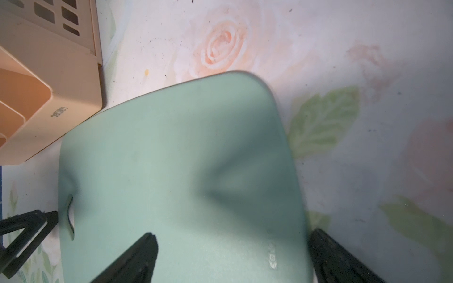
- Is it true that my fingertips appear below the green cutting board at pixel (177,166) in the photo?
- Yes.
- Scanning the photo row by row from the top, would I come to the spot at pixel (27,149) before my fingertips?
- Yes.
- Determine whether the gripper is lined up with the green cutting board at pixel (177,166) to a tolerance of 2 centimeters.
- no
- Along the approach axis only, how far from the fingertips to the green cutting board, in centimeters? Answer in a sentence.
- The remaining forward travel before the fingers are even with the green cutting board is 6 centimeters.
